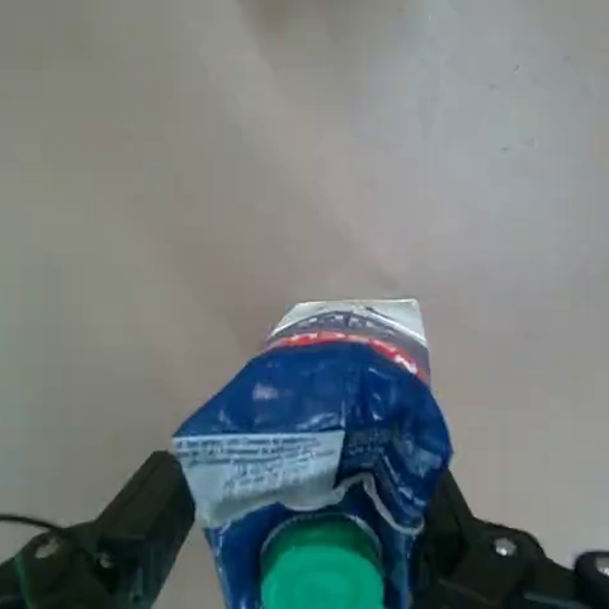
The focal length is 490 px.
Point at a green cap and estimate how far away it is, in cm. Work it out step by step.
Position in the image: (321, 563)
Edge pixels: (261, 562), (379, 562)
Apparent size = 379 - 261 = 118 px
Actual size ≈ 2.8 cm
Depth = focal length × actual size / apparent size = 490 × 2.8 / 118 = 11.6 cm
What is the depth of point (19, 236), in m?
0.31
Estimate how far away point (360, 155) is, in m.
0.29
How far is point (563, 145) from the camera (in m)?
0.28
